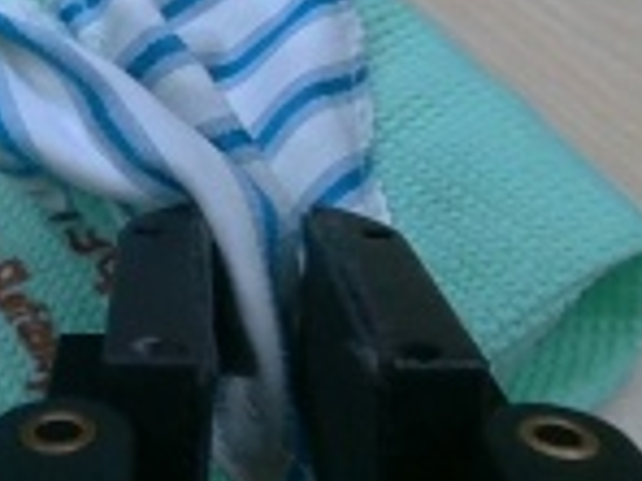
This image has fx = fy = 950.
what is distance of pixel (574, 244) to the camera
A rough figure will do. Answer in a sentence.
Pixel (574, 244) appears at a camera distance of 12 cm.
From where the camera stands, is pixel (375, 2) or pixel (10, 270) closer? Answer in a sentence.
Between pixel (375, 2) and pixel (10, 270), the lens is nearest to pixel (10, 270).
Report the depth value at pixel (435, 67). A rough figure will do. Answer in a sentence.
The camera sees pixel (435, 67) at a depth of 15 cm.
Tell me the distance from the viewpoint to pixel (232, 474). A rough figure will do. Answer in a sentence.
The camera's distance to pixel (232, 474) comes out to 10 cm.
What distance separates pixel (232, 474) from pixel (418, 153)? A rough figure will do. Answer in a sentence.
The actual distance between pixel (232, 474) and pixel (418, 153) is close to 6 cm.
